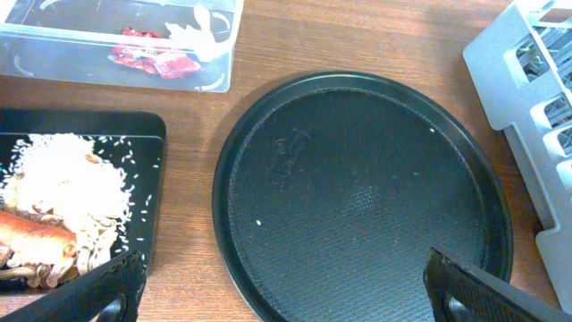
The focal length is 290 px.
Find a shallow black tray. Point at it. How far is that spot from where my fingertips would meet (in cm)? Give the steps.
Where the fingertips would meet: pixel (283, 264), depth ≈ 9.5 cm
Shallow black tray: pixel (356, 182), depth ≈ 36.8 cm
Ahead = object depth − fingertip depth = 36.8 − 9.5 = 27.3 cm
Right of the fingertips ≈ 8.9 cm
Down from the fingertips ≈ -0.8 cm
Straight-line distance = √(ahead² + right² + down²) = √(27.3² + 8.9² + (-0.8)²) = 28.7 cm
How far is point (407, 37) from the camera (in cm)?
49.2
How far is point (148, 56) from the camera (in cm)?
31.8
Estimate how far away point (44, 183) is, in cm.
31.0
